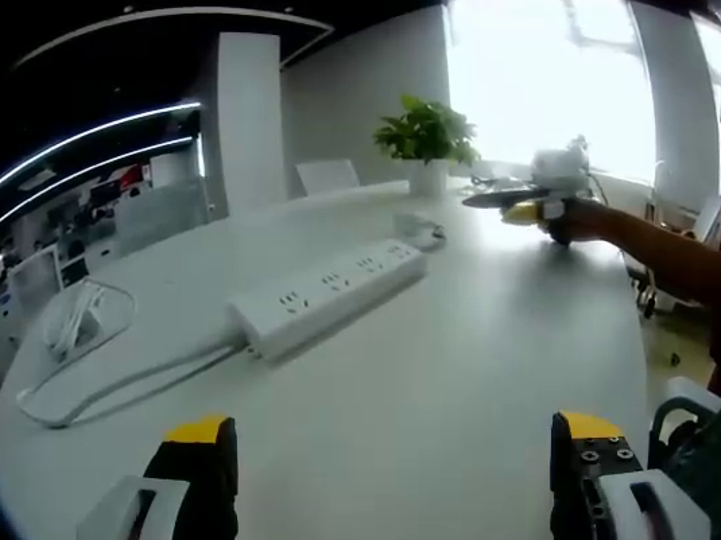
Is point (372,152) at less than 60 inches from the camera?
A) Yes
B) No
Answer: B
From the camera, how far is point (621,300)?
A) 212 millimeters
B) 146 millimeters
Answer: A
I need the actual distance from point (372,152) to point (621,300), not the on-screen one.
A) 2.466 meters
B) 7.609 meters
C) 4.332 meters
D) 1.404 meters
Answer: A
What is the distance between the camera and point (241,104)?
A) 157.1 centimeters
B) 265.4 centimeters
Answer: B
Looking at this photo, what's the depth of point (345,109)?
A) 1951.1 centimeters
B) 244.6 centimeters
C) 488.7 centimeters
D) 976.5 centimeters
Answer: B
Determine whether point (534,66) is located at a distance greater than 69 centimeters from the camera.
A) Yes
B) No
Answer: A
